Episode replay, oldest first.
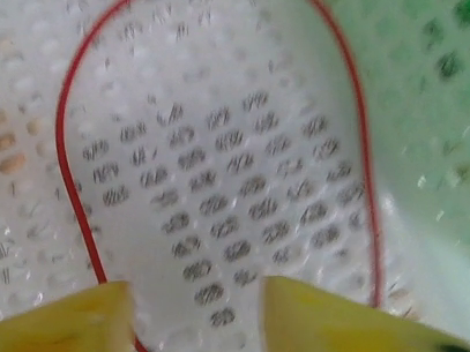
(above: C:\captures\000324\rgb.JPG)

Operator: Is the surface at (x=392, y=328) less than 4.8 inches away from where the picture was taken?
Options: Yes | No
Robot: Yes
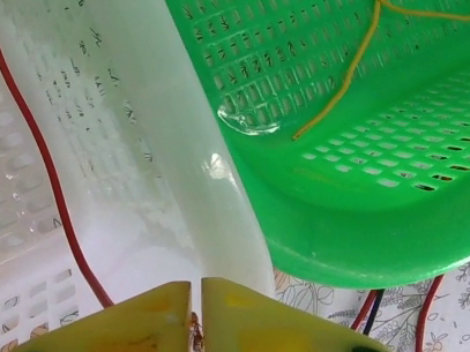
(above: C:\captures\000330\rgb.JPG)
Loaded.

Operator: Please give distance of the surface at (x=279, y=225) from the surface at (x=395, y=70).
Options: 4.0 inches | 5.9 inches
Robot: 5.9 inches
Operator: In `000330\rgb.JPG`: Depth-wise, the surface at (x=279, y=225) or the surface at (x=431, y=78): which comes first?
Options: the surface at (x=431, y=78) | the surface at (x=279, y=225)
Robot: the surface at (x=279, y=225)
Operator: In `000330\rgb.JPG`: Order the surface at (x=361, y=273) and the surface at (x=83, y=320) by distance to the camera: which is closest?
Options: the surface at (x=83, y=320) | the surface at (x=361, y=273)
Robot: the surface at (x=83, y=320)
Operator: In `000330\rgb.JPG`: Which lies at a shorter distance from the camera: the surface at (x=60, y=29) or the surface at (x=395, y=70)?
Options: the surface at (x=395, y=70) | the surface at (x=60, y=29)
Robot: the surface at (x=60, y=29)
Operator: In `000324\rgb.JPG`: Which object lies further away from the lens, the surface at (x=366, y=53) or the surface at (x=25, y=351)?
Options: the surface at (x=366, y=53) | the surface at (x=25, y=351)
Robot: the surface at (x=366, y=53)
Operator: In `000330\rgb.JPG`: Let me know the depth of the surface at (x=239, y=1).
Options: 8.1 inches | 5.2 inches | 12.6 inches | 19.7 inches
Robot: 8.1 inches
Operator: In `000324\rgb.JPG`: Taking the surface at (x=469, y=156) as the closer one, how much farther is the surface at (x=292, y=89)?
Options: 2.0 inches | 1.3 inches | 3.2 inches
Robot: 1.3 inches
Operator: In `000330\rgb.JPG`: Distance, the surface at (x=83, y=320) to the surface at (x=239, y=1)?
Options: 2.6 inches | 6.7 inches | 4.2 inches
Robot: 6.7 inches
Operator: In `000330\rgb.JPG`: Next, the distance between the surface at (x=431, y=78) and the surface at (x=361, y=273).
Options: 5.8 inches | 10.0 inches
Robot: 5.8 inches
